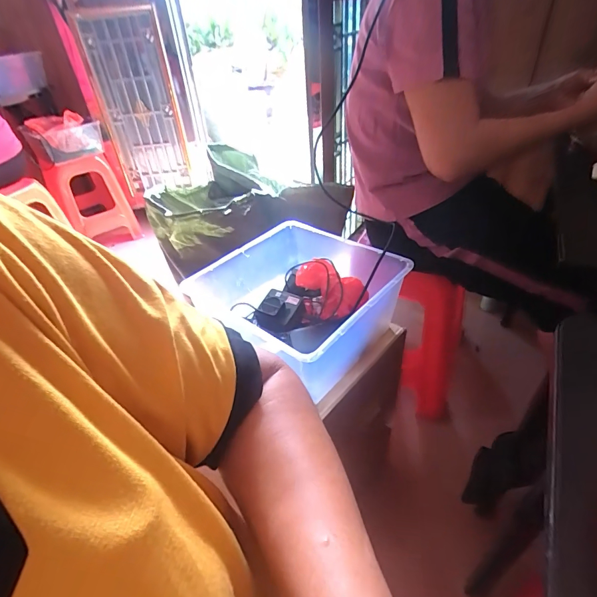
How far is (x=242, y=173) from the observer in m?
1.162

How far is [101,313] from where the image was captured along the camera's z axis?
0.192 metres

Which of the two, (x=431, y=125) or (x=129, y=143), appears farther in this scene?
(x=129, y=143)

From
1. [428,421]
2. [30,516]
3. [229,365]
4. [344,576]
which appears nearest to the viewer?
[30,516]

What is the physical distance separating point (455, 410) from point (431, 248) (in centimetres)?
52.2

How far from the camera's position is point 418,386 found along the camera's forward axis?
1079mm

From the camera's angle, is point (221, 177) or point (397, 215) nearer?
point (397, 215)

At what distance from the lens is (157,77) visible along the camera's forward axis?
177.1 cm

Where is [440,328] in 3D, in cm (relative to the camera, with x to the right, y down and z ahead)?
(36.3, 7.6, 98.1)

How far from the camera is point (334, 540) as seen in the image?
192 mm

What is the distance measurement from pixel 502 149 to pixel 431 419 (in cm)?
75.3

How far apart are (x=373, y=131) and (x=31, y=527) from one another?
0.815 meters

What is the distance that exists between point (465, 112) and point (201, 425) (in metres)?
0.745

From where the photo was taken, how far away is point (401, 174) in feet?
2.603

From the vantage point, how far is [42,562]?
0.130 metres

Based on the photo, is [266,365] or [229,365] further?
[266,365]

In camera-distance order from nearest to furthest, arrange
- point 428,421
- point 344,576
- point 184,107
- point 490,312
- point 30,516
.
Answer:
point 30,516 < point 344,576 < point 428,421 < point 490,312 < point 184,107

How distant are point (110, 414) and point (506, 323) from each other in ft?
4.938

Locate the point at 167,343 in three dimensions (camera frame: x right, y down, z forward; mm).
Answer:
(-73, 25, 213)

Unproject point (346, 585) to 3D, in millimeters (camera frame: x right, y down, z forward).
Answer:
(22, 128, 172)

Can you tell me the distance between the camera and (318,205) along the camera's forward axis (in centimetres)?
117.9

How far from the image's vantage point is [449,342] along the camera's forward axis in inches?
39.84

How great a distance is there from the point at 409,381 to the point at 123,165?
1.878 meters
